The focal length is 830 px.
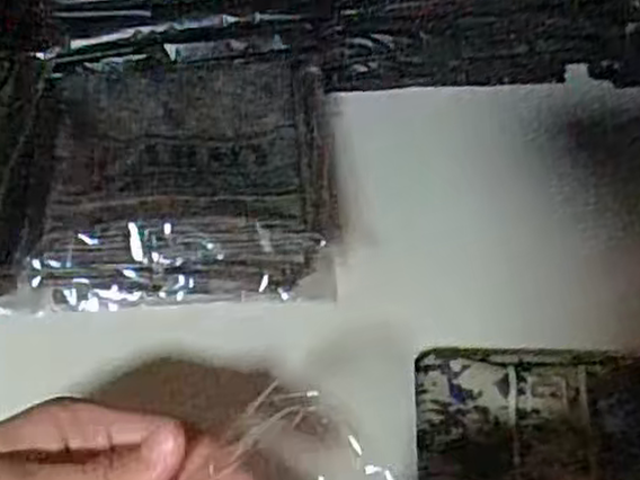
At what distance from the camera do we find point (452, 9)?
443 millimetres

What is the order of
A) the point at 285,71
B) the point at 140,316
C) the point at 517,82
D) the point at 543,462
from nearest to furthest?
1. the point at 543,462
2. the point at 140,316
3. the point at 285,71
4. the point at 517,82

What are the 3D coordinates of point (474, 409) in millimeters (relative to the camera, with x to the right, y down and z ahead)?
(66, 72, 357)

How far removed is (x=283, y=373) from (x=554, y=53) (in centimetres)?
23.6

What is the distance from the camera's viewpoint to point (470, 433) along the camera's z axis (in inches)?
13.72

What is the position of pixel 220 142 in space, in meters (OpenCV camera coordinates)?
(-0.049, -0.048, 0.405)

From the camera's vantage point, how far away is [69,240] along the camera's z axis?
0.358 meters

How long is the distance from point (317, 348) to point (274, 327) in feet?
0.075

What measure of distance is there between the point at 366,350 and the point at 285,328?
39 mm

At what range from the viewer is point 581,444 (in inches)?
13.76

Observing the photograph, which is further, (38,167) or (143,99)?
(143,99)

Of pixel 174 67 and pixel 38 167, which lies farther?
pixel 174 67

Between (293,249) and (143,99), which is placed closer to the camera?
(293,249)

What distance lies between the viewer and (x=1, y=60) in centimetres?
40.7

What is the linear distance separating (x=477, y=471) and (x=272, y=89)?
210 mm

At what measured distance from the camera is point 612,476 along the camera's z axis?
0.342 metres

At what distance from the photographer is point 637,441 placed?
0.348m

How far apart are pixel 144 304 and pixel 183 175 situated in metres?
0.063

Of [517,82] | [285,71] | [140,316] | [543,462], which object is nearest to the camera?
[543,462]

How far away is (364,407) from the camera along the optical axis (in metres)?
0.366

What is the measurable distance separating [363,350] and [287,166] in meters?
0.093

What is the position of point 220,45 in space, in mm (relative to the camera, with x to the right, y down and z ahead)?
(-53, -103, 440)

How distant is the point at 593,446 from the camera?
0.349 m
